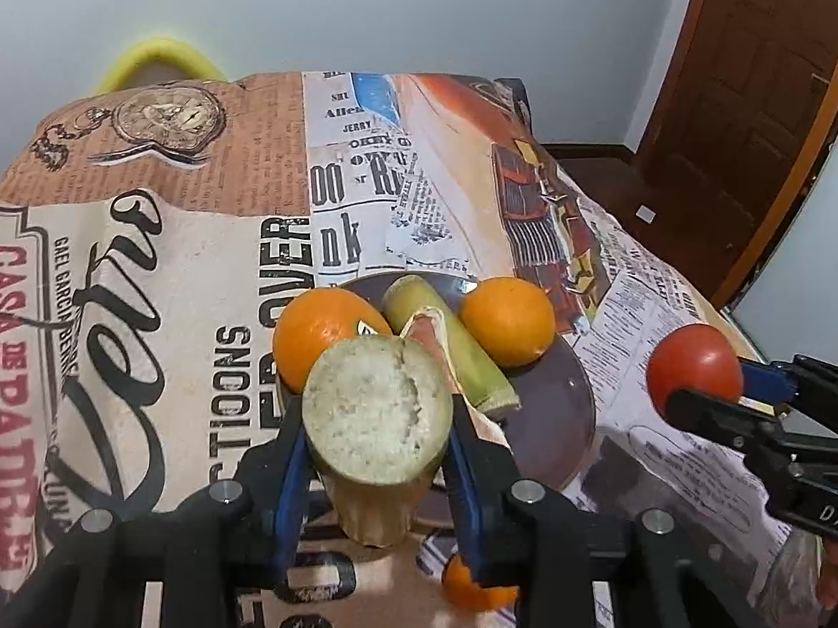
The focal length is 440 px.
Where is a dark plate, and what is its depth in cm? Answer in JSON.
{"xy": [551, 433], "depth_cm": 24.2}
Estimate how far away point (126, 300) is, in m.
0.261
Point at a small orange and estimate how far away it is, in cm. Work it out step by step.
Pixel: (320, 316)
Endpoints: (274, 359), (365, 301)
Size in the image = √((365 − 274)² + (359 − 301)²) = 108 px
True size ≈ 5.6 cm
Depth = focal length × true size / size in the image = 440 × 5.6 / 108 = 22.8 cm
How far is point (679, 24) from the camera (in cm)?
139.0
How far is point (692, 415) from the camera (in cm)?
14.1
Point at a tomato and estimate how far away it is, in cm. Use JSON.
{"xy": [694, 355], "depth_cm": 14.9}
